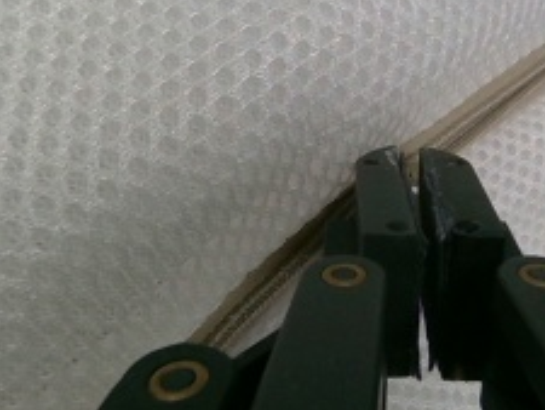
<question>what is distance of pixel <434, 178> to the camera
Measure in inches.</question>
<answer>3.5 in</answer>
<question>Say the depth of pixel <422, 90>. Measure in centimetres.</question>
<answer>11.4 cm</answer>
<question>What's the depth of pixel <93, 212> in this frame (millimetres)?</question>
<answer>87 mm</answer>
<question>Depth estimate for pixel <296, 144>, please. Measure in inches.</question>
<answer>3.9 in</answer>
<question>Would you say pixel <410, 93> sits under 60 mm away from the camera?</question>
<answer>No</answer>
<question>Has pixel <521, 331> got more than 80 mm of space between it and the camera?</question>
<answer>No</answer>
